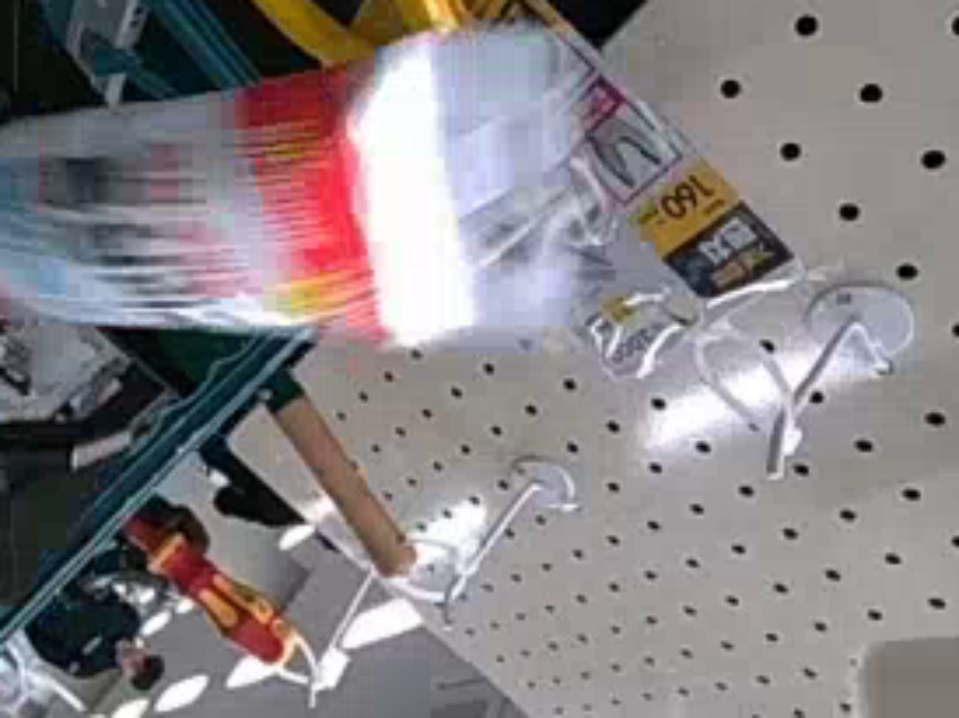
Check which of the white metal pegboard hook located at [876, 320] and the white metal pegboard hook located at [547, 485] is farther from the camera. white metal pegboard hook located at [547, 485]
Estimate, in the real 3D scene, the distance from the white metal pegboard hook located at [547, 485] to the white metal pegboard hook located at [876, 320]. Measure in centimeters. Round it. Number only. 19
